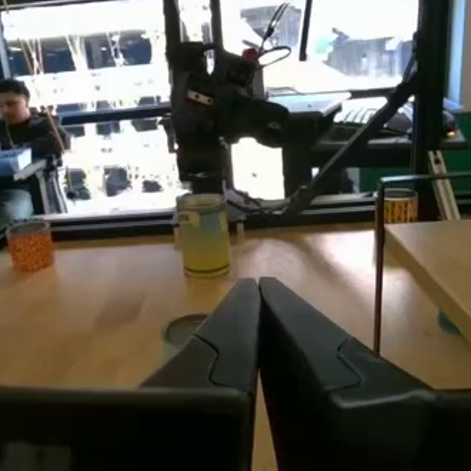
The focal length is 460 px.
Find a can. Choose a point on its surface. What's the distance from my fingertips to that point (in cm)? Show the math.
Where the fingertips would meet: pixel (253, 299), depth: about 11.0 cm
Can: pixel (201, 207), depth: about 60.0 cm
Forward = object depth - fingertip depth = 60.0 - 11.0 = 49.0 cm
Right of the fingertips: about -2.2 cm
Down from the fingertips: about -3.3 cm
Distance = sqrt(forward^2 + right^2 + down^2) = sqrt(49.0^2 + (-2.2)^2 + (-3.3)^2) = 49.2 cm
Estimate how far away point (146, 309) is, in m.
0.553
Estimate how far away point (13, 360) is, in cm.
47.3
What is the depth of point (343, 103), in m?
1.201
